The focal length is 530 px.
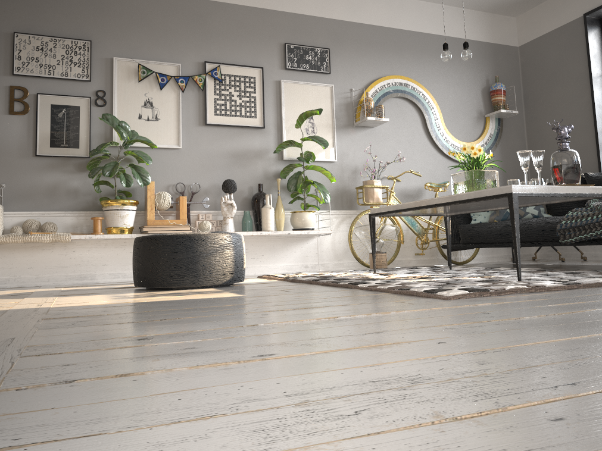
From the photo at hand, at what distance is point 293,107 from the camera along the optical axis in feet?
16.9

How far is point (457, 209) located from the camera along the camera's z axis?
11.9 ft

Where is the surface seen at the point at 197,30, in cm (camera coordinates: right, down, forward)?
(-97, -184, 485)

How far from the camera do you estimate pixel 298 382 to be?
88cm

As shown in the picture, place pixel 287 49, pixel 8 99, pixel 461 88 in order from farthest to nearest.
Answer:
1. pixel 461 88
2. pixel 287 49
3. pixel 8 99

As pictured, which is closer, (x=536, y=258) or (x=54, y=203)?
(x=54, y=203)

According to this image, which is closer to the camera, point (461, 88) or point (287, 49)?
point (287, 49)

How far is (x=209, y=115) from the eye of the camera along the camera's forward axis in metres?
4.83

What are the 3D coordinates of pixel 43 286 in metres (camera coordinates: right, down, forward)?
(-2.01, 0.47, 4.14)

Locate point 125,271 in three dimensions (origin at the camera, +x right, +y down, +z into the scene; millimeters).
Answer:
(-1485, 389, 4508)

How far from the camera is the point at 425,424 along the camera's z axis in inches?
25.8

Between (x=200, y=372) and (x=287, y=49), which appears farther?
(x=287, y=49)

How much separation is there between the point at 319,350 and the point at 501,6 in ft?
20.2

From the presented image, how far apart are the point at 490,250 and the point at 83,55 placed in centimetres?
466

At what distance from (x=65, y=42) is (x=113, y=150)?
0.99 m

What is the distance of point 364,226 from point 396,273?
41.5 inches

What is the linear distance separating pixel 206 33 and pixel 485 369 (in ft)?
15.2

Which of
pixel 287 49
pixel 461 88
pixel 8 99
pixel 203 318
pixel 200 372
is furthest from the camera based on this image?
pixel 461 88

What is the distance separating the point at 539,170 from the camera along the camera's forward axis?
300 cm

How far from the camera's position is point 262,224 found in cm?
473

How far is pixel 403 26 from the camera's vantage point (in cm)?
575

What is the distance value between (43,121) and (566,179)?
3.91 metres

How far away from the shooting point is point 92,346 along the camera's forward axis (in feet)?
4.24
